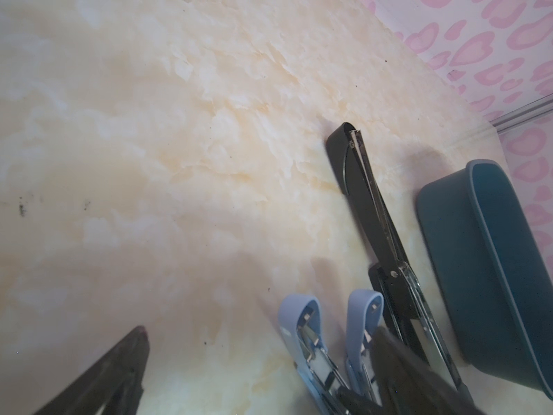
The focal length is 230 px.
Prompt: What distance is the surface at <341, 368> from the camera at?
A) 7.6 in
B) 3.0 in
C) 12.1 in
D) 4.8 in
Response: A)

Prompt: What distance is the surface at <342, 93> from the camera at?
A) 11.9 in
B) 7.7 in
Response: A)

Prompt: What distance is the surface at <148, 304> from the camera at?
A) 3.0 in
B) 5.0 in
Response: B)

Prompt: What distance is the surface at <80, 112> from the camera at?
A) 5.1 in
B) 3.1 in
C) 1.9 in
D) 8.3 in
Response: A)

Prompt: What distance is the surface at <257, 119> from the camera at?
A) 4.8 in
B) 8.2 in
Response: B)

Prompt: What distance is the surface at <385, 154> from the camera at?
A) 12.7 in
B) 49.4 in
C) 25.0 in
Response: A)

